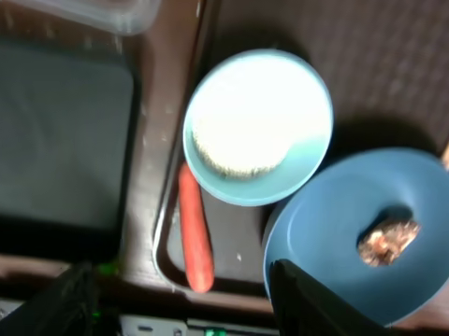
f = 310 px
1. What distance along the pointing axis separates the jaws from the carrot located at (x=197, y=228)?
6.6 inches from the fingertips.
2. Looking at this frame, should the TCP go left to align with the carrot located at (x=197, y=228)?
No
